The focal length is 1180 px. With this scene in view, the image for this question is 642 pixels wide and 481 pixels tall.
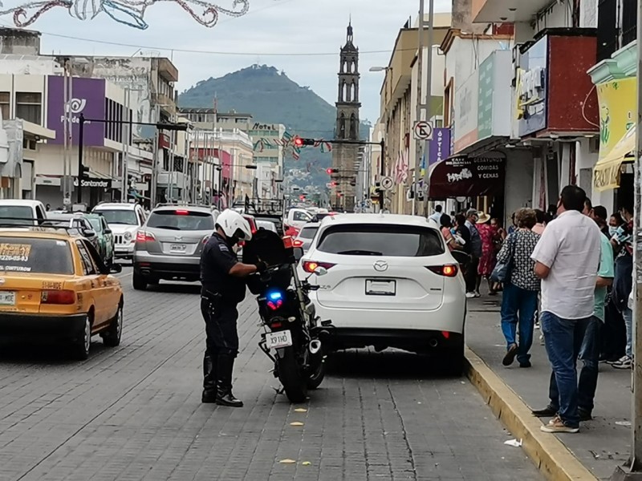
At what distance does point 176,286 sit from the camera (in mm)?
28094

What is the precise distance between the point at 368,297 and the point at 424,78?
157 feet

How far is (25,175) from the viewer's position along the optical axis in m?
65.6

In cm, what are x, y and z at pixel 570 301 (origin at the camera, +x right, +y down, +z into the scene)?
(186, 46, 879)

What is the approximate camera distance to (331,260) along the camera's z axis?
12.7m

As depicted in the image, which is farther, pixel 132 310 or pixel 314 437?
pixel 132 310

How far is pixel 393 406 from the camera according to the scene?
11.1 metres

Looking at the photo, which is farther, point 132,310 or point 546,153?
point 546,153

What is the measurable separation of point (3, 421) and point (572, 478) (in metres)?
4.81

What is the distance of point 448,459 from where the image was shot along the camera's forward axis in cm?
859

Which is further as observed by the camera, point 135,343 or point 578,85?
point 578,85

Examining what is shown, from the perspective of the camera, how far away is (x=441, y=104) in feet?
185

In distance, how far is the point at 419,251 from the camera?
1279cm

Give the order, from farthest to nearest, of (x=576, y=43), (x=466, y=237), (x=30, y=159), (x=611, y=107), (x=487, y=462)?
(x=30, y=159) > (x=466, y=237) > (x=576, y=43) > (x=611, y=107) > (x=487, y=462)

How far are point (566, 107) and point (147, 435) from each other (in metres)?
11.7

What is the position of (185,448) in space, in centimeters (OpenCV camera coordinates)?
(-100, 155, 873)

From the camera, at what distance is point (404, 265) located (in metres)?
12.6

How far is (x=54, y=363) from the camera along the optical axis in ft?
44.3

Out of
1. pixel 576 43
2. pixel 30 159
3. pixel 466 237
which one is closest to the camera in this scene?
pixel 576 43

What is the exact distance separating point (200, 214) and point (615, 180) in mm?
15085

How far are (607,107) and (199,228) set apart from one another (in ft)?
40.3

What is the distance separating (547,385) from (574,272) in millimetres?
3213

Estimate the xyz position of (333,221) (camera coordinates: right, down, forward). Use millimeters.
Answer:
(139, -210, 13125)
